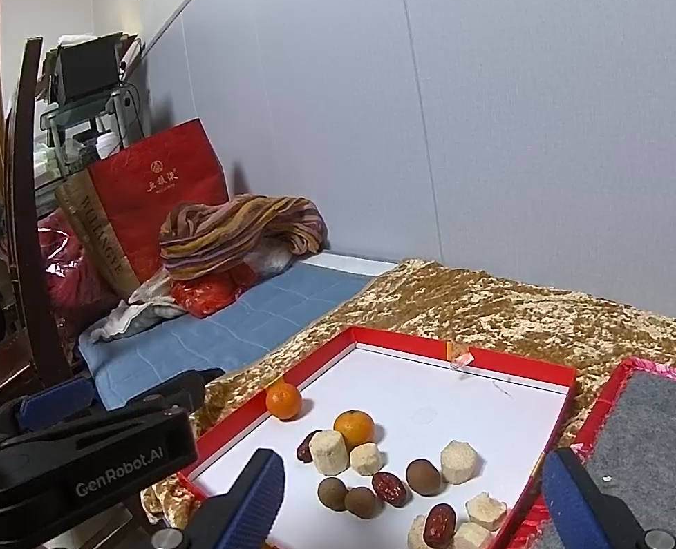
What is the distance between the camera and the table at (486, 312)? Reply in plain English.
The range from the camera to the table at (486, 312) is 49.5 cm.
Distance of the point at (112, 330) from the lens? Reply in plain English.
Seen from the camera, the point at (112, 330) lies at a depth of 74.7 cm.
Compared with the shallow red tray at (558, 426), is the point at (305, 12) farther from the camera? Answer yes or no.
Yes
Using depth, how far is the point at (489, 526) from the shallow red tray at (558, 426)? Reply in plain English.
The vector from the point at (489, 526) to the shallow red tray at (558, 426) has a length of 10.8 cm.
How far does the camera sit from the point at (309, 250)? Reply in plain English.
Along the camera's viewing axis, the point at (309, 250) is 86.1 cm out.
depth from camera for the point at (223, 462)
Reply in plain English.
Along the camera's viewing axis, the point at (223, 462) is 35.6 cm out.
